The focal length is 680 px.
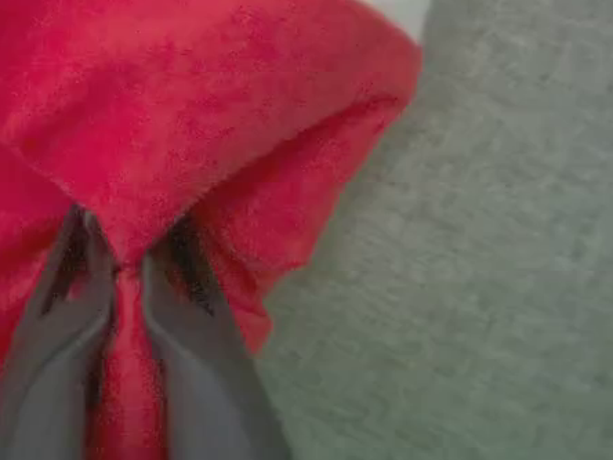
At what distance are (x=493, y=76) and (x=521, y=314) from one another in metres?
0.037

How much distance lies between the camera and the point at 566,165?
11.4cm

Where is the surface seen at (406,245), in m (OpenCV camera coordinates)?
(0.014, 0.002, 0.110)

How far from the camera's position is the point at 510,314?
110mm

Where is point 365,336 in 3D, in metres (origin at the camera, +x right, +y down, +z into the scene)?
(0.008, 0.015, 0.108)

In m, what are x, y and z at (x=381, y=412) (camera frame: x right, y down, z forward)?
(0.010, 0.026, 0.106)

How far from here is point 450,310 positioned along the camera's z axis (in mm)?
109

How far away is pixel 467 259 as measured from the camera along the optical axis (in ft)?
0.363

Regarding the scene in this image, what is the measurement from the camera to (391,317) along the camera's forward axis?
10.9cm

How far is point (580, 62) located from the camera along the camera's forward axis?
117mm

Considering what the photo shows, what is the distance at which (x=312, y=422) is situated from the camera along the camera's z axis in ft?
0.345

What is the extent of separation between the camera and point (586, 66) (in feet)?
0.385

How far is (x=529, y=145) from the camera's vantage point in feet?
0.375
